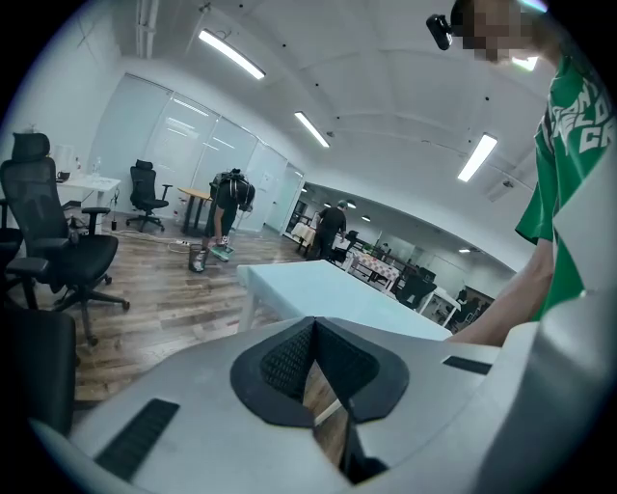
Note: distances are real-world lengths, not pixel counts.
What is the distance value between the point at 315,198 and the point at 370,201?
2551 millimetres

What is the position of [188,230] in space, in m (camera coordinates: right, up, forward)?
(-2.290, 0.320, 2.249)

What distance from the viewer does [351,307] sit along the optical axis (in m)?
0.646

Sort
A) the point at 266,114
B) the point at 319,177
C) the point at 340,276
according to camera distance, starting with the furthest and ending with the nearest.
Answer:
the point at 319,177 → the point at 266,114 → the point at 340,276

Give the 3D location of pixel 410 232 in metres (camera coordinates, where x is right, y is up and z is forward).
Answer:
(3.214, 0.494, 4.208)

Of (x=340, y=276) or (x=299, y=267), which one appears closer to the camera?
(x=299, y=267)

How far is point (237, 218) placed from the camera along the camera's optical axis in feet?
11.401

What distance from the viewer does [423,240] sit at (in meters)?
3.984

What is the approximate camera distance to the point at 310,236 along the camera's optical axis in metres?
3.548

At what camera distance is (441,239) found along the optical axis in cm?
368.5

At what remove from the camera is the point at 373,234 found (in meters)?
4.867

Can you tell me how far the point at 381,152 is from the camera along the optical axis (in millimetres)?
3477

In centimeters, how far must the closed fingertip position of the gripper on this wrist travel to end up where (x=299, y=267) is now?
75.7

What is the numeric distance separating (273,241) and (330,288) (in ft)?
11.498

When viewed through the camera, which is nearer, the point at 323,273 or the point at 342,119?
the point at 323,273

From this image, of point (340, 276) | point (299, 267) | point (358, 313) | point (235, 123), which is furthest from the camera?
point (235, 123)

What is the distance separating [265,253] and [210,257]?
1.201 meters

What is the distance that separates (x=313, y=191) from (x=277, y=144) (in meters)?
2.620

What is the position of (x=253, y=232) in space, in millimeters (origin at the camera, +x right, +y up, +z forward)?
(-1691, 442, 4069)

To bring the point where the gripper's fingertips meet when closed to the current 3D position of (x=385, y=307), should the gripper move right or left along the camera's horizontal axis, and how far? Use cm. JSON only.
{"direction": "right", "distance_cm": 43.9}

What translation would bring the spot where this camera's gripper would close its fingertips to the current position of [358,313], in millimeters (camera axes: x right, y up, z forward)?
(205, -246, 504)

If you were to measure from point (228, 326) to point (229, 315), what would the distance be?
0.448ft

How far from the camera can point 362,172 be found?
3850 mm

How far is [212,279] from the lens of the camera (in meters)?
1.463

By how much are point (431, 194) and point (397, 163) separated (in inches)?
47.59

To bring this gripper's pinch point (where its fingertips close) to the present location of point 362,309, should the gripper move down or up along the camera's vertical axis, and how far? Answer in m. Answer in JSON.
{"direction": "down", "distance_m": 0.254}

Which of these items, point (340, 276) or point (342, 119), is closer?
point (340, 276)
